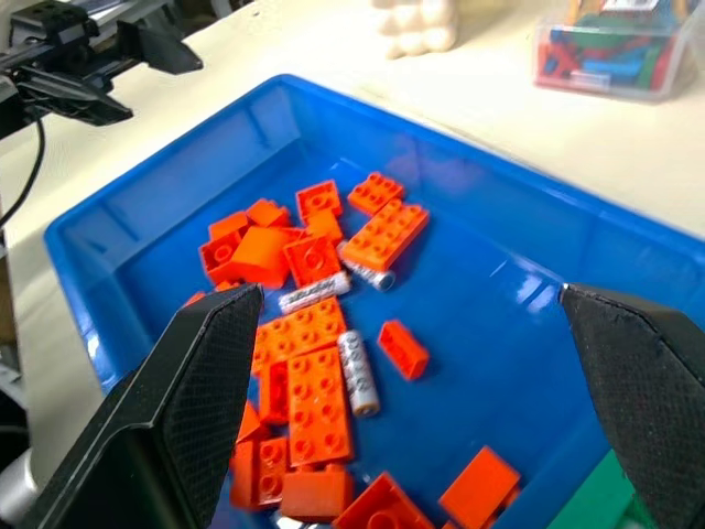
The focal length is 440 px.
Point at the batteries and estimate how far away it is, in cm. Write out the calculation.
Location: (357, 373)
Opposite edges: (347, 332), (367, 414)
Size in the image = sqrt((367 - 347)^2 + (414 - 332)^2) = 84 px
Real size: about 4.5 cm
Distance from the camera = focal length * real size / size in the image = 440 * 4.5 / 84 = 23.6 cm
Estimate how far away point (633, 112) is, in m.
0.32
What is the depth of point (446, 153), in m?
0.26
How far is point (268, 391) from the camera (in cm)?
23.1
